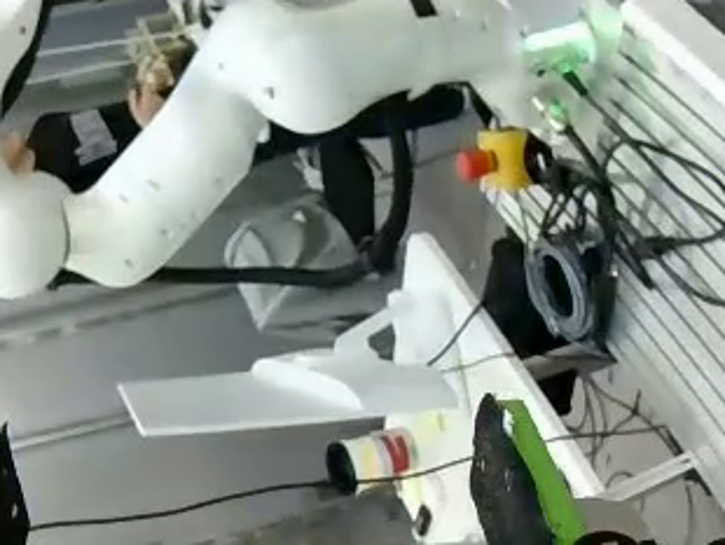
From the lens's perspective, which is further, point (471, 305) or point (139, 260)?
point (471, 305)

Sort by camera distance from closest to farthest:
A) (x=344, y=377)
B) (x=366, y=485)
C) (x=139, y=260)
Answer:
(x=139, y=260)
(x=344, y=377)
(x=366, y=485)

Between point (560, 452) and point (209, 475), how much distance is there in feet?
8.16

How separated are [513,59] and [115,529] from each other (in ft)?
9.18

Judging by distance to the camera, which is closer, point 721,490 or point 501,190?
point 721,490

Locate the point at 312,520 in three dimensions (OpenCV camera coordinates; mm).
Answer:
(-183, 1006, 3372)

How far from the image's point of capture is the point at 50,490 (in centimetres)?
307.0

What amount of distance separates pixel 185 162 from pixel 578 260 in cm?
47.2

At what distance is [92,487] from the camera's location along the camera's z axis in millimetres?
3120

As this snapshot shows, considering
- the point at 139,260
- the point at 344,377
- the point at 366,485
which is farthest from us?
the point at 366,485

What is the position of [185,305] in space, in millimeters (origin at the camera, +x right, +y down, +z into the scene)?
(-810, 154, 3883)

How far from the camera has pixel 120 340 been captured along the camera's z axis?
366.3cm

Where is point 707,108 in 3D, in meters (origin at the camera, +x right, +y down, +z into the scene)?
(0.333, -0.150, 0.762)

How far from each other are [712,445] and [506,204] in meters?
0.44

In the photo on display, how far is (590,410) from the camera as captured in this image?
1103 mm

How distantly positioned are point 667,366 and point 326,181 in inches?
79.08

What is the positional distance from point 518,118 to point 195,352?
9.566 feet

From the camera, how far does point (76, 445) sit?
127.82 inches

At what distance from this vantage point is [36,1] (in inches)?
29.40

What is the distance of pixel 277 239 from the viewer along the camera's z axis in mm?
2941

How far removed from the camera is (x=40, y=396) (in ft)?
11.05

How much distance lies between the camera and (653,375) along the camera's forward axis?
95.0 cm
